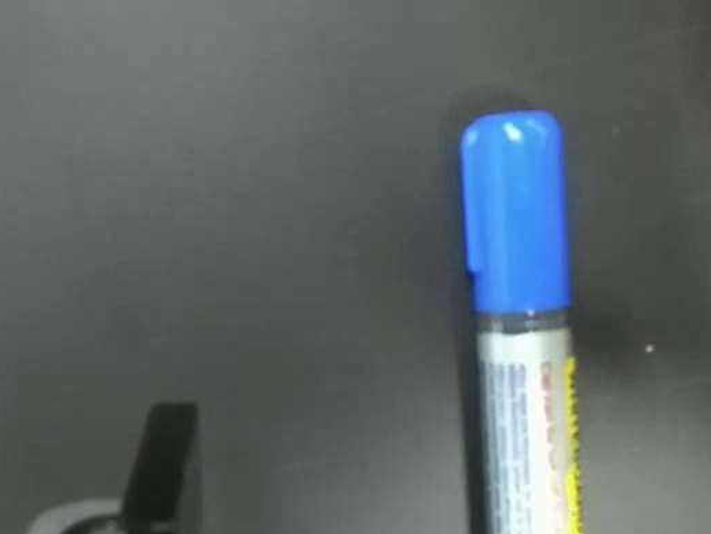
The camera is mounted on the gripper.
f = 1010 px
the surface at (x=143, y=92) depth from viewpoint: 194 mm.
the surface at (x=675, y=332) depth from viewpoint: 205 mm.
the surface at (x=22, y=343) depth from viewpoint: 195 mm.
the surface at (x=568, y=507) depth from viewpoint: 191 mm.
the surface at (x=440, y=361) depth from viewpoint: 201 mm.
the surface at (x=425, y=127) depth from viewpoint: 198 mm.
